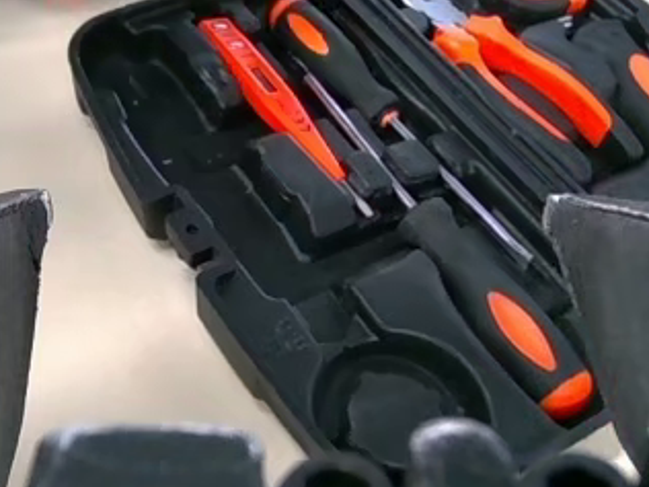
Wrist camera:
**what's the real distance the case near 461,200 to point 222,42
Roughly is fine.**
0.12 m

**what's the real distance point 514,366 to point 261,163
Roughly is fine.**
0.12 m

**what's the real distance point 60,72 to point 62,151
Roughly is fine.**
0.05 m

**what's the real distance point 383,109 to point 617,120
Roughly is fine.**
0.11 m

